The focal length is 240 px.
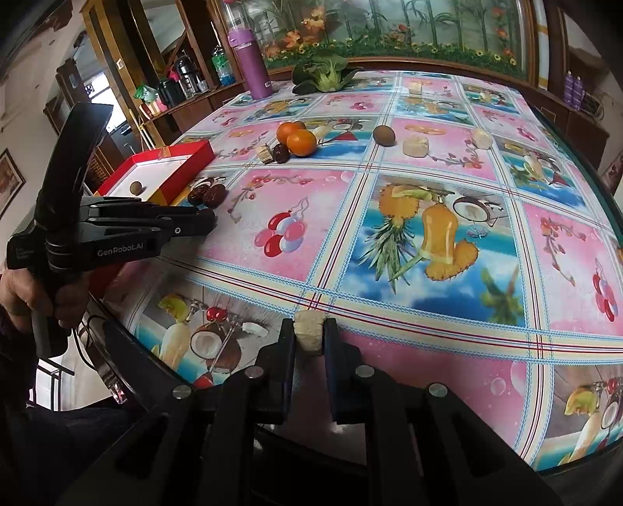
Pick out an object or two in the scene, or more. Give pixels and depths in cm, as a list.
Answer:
- pale chunk (308, 331): 11.4 cm

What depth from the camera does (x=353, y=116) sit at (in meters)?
0.302

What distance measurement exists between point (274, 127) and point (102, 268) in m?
0.316

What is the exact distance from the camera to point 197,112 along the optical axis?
1.294 m

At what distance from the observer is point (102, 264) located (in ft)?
0.337

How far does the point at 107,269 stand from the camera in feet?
0.642

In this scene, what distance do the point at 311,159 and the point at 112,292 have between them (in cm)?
26.2

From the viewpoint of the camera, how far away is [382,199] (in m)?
0.183

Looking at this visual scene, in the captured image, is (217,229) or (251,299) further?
(217,229)

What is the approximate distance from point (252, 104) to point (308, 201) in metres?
0.481

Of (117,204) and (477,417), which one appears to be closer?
(477,417)

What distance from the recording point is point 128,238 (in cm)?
11.4

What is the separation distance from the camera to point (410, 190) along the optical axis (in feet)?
0.602

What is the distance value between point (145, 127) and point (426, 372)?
2.436m

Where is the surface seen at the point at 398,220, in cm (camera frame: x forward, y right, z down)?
(16.6, 6.6, -3.2)

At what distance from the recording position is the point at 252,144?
1.025ft

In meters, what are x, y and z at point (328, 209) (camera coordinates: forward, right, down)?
(0.188, 0.016, -0.043)

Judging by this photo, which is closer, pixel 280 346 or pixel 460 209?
pixel 280 346
